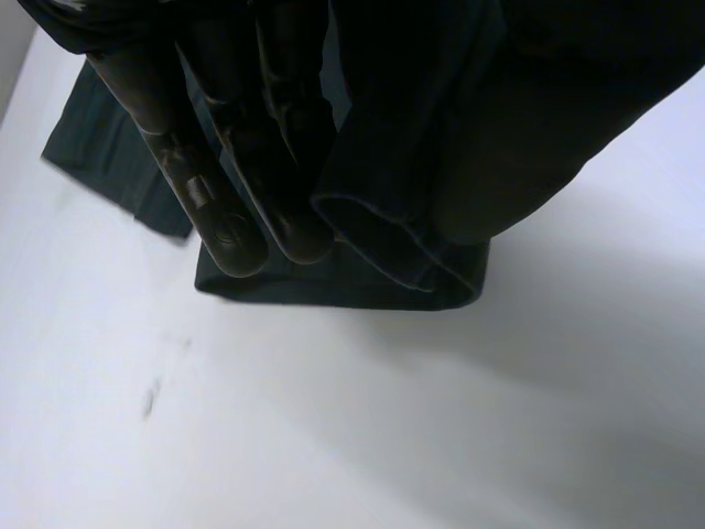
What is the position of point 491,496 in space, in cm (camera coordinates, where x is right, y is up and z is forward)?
(7.8, -12.9, 24.2)

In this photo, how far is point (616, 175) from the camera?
0.26 metres

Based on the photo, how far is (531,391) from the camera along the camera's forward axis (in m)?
0.25

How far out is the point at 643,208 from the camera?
24.9 centimetres

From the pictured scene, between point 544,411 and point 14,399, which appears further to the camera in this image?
point 14,399

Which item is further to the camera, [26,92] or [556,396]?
[26,92]

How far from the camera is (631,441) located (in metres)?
0.22

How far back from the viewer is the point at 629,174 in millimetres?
258

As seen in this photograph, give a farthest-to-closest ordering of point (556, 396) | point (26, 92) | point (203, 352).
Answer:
point (26, 92)
point (203, 352)
point (556, 396)

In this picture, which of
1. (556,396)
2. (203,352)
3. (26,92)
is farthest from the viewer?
(26,92)

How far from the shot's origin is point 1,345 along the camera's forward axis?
454 millimetres

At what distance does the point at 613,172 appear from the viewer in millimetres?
261

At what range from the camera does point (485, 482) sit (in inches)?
9.65

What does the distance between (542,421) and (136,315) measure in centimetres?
34.0

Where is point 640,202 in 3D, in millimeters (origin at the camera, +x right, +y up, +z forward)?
(168, 39, 252)

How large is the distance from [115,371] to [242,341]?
137 mm

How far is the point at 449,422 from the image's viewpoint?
0.26 m

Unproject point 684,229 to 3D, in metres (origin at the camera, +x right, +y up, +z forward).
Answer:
(0.185, 0.021, 0.239)

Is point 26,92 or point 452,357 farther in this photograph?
point 26,92

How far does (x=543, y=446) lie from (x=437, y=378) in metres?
0.07

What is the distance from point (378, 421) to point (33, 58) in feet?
2.45

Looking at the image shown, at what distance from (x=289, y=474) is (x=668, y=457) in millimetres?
221

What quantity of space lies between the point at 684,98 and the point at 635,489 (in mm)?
224
